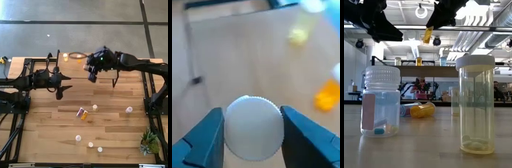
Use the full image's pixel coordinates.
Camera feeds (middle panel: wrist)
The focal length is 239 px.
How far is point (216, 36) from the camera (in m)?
0.304
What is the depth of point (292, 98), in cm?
26.6
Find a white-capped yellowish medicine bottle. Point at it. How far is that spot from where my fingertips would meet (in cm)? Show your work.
Where the fingertips would meet: at (253, 116), depth ≈ 10.9 cm
White-capped yellowish medicine bottle: at (253, 127), depth ≈ 9.7 cm
Ahead = object depth − fingertip depth = 9.7 − 10.9 = -1.2 cm
Right of the fingertips ≈ -0.1 cm
Down from the fingertips ≈ 0.2 cm
Total distance = √(ahead² + right² + down²) = √((-1.2)² + (-0.1)² + 0.2²) = 1.2 cm
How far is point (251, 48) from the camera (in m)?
0.298
